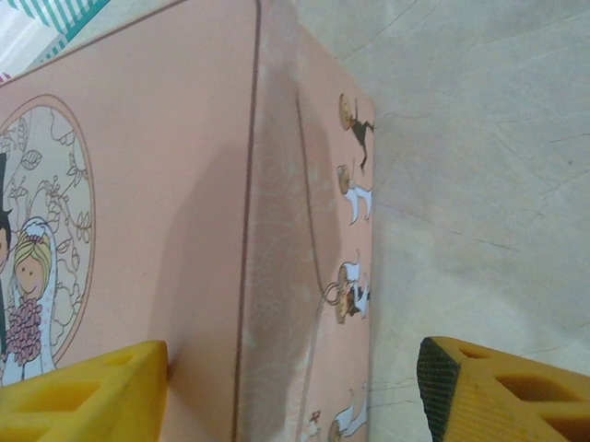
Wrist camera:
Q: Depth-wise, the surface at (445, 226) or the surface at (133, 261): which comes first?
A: Going with the surface at (133, 261).
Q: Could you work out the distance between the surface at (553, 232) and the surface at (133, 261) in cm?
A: Just about 14.3 centimeters.
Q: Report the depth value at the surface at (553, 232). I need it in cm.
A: Maybe 12.3 centimeters.
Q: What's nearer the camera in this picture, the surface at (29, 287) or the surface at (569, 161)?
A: I'd say the surface at (569, 161).
